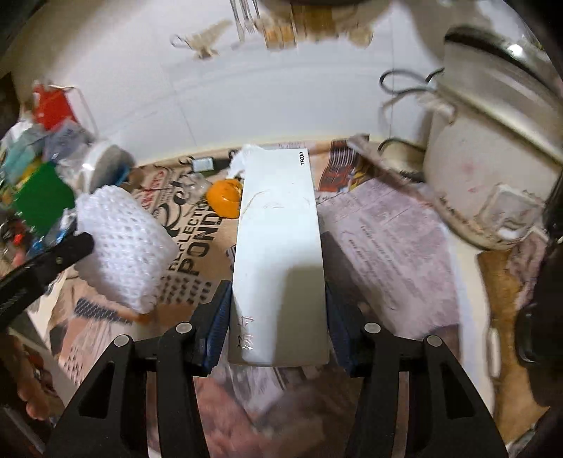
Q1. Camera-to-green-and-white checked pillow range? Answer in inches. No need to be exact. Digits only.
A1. Not in view.

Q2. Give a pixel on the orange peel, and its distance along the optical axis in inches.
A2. 225,197, 13 in

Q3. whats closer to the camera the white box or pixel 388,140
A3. white box

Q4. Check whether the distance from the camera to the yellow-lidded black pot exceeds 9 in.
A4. Not visible.

